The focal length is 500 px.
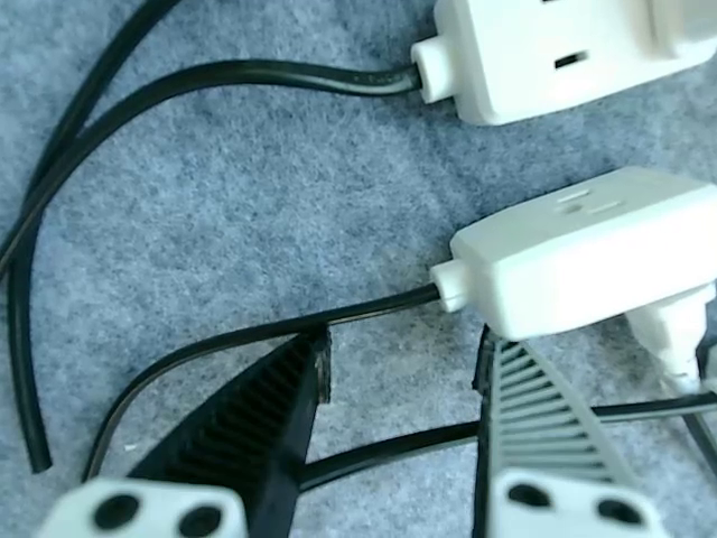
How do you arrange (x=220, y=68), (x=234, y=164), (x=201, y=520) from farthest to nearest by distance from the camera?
(x=234, y=164)
(x=220, y=68)
(x=201, y=520)

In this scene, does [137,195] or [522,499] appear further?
[137,195]

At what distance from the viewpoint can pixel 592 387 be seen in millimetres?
138

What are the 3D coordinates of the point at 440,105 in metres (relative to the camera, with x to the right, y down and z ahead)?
(0.018, -0.037, 0.114)

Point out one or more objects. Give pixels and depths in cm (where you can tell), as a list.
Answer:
- black cord (224, 341)
- white outlet block (583, 263): 9.7 cm

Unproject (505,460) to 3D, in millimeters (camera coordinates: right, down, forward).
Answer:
(24, 31, 83)

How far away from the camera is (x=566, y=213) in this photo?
10.6 cm

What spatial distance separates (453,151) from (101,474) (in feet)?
0.398

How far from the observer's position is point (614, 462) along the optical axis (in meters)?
0.082

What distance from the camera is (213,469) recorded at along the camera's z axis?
8.4cm

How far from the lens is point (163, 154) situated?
11.2cm

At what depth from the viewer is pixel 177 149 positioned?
11.2 cm

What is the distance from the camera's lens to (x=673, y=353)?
0.115 metres

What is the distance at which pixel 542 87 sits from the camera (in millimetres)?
95

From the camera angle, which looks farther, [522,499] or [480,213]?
[480,213]

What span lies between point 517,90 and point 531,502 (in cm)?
7.1

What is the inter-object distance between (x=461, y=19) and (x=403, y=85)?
0.016 m
